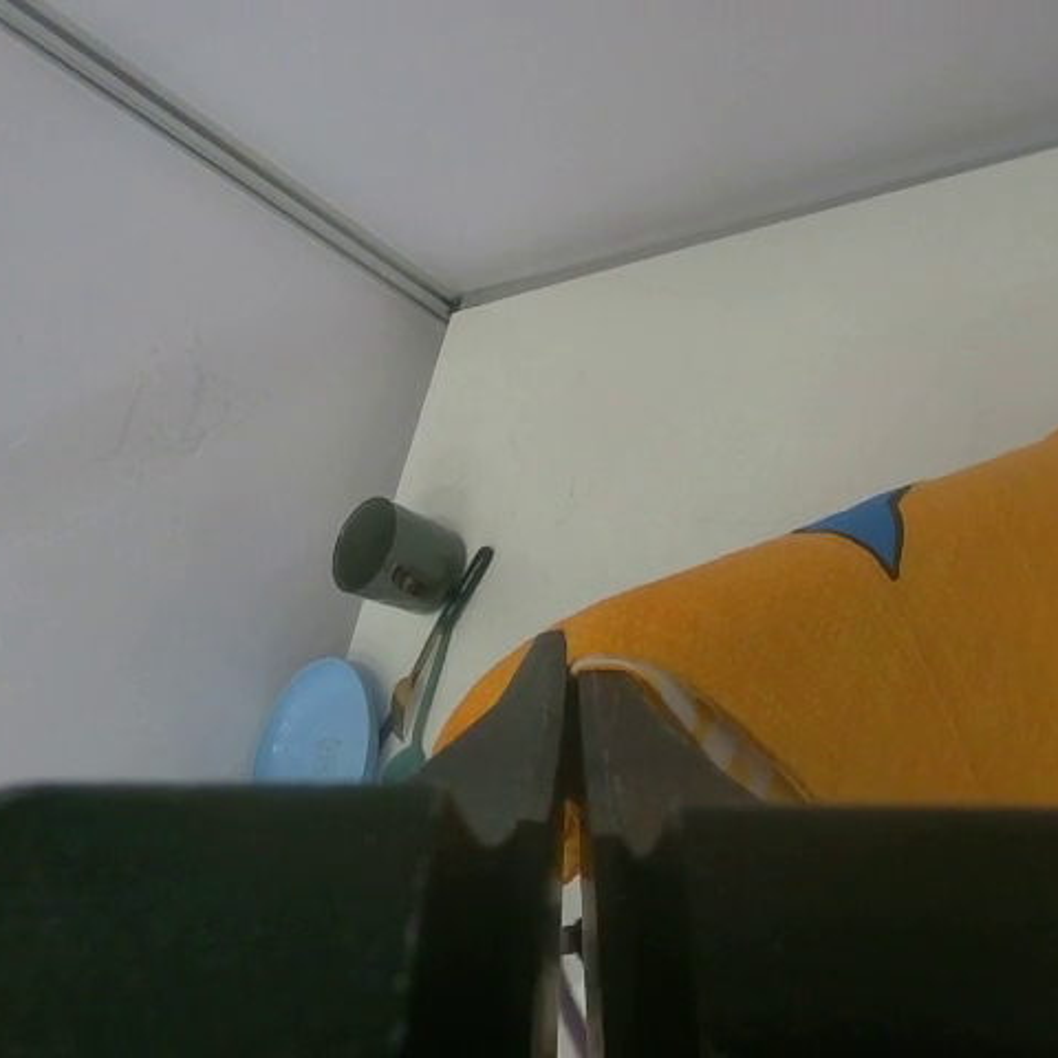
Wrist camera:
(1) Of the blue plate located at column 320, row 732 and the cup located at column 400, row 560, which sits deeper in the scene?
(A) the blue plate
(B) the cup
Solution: A
